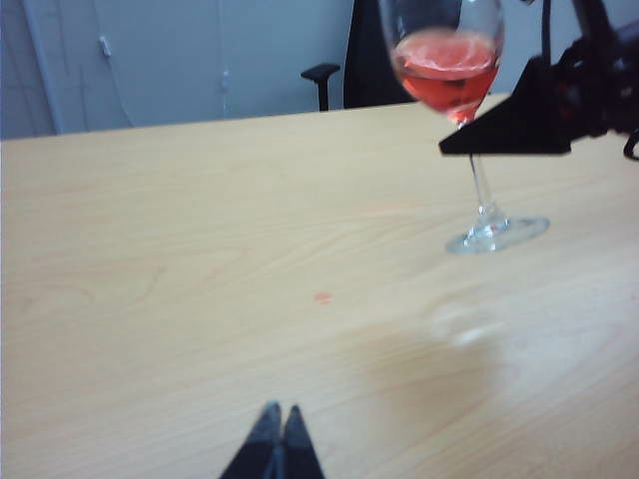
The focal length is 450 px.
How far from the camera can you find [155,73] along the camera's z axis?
5.743 ft

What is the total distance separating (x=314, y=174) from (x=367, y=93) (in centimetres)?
163.5

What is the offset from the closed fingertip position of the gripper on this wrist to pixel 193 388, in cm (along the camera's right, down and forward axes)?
(-7.4, 5.4, 18.6)

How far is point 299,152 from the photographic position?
641mm

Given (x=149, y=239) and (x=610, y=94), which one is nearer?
(x=610, y=94)

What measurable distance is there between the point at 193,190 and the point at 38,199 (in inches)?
6.20

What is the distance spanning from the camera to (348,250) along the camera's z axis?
1.393 feet

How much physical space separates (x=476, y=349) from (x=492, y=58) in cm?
19.4

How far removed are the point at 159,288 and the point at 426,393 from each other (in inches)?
8.62

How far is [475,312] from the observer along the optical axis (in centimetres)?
35.5

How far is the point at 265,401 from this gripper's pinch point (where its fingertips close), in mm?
192

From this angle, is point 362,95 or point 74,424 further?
point 362,95

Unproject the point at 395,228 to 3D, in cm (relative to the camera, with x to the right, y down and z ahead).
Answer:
(7.0, -1.3, 46.5)

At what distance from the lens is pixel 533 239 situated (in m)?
0.457

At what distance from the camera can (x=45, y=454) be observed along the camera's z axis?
0.787 ft

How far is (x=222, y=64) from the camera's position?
185.3cm

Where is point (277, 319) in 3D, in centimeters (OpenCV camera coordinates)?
(-3.8, 5.9, 33.7)

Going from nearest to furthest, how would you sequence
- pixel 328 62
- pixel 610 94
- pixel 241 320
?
pixel 610 94 → pixel 241 320 → pixel 328 62

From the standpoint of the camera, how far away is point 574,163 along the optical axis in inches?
25.66

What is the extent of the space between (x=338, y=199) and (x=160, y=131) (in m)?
0.335

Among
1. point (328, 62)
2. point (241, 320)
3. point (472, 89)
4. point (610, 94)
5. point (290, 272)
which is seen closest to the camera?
point (610, 94)

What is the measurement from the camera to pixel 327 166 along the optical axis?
0.601m

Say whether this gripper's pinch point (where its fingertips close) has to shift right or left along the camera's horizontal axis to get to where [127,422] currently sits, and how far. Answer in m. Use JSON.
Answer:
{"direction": "left", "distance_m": 0.105}

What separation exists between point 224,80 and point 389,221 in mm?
1630

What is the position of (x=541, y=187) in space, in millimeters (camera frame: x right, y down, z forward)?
(268, -67, 572)

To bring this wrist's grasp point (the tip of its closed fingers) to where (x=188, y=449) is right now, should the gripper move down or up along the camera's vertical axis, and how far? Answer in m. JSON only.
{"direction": "down", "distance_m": 0.075}

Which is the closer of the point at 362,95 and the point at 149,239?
the point at 149,239
